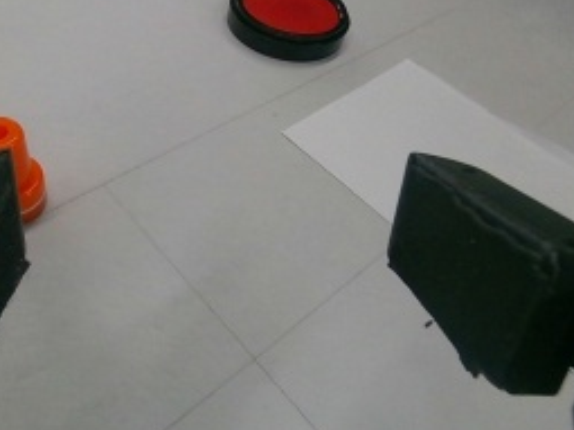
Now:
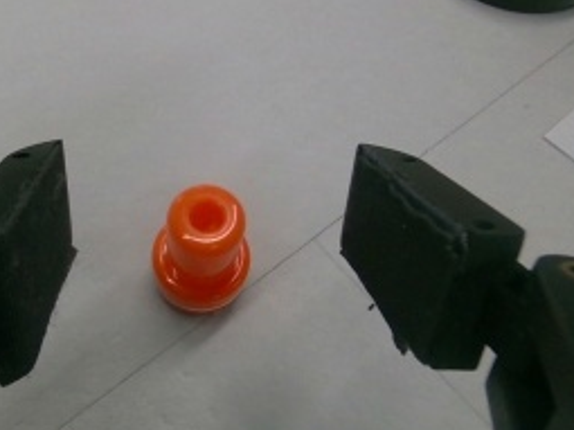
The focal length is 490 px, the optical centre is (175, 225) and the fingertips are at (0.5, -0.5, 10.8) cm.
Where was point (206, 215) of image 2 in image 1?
out of view
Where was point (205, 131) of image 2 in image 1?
[39, 116]
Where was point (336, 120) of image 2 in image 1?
[137, 115]
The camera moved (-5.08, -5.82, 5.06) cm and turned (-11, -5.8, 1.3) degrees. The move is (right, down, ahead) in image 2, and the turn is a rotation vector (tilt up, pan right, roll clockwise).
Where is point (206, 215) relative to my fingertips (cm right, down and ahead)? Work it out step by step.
Same point in image 1: out of view, so can't triangulate
Depth by eye ≈ 11.0 cm
Right of the camera = (x - centre x) · depth / focal length = (206 - 175) · 11.0 / 490 = 0.7 cm
Down from the camera = (y - centre y) · depth / focal length = (215 - 225) · 11.0 / 490 = -0.2 cm
Offset = (right, down, depth) - fingertips = (0.7, -0.2, 11.0) - (0.5, -0.5, 10.8) = (0.2, 0.3, 0.2) cm
Between the fingers? yes
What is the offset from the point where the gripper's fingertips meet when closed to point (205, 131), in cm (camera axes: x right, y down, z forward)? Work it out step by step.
Same point in image 1: (39, 116)
Lens distortion: small
Without the rotation = (39, 116) rotated by (11, 5.8, -1.3) degrees = (81, 18)
Disparity in x = 81 - 205 = -124 px
Pixels from centre = 81 - 175 = -94 px
Depth = (focal length · move right - pixels from centre · move ahead) / disparity = (490 · (-5.08) - (-94) · 5.06) / (-124) = (-2489.2 - (-475.64)) / (-124) = -2013.56 / (-124) = 16.2 cm
Right of the camera = (x - centre x) · depth / focal length = (205 - 175) · 16.2 / 490 = 1.0 cm
Down from the camera = (y - centre y) · depth / focal length = (131 - 225) · 16.2 / 490 = -3.1 cm
Offset = (right, down, depth) - fingertips = (1.0, -3.1, 16.2) - (0.5, -0.5, 10.8) = (0.5, -2.6, 5.4) cm
Between the fingers? no
